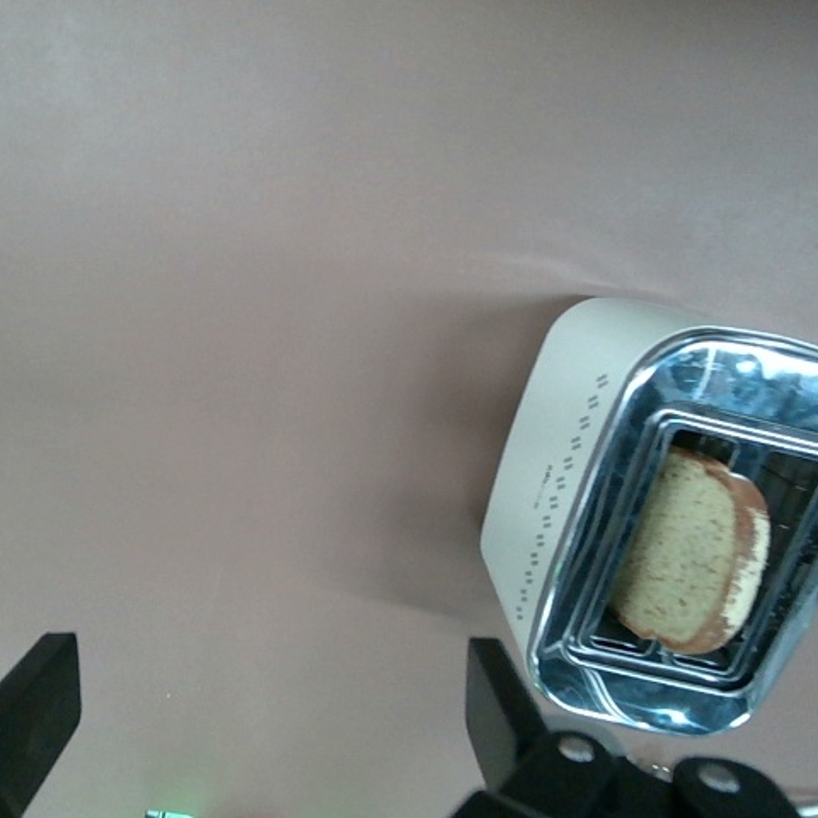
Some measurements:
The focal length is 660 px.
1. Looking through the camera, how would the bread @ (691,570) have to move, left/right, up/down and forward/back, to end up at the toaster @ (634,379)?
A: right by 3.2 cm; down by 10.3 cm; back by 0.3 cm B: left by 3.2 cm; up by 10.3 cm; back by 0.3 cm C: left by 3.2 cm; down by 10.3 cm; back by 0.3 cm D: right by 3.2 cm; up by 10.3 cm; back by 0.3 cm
B
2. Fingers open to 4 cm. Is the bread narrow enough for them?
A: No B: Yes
A
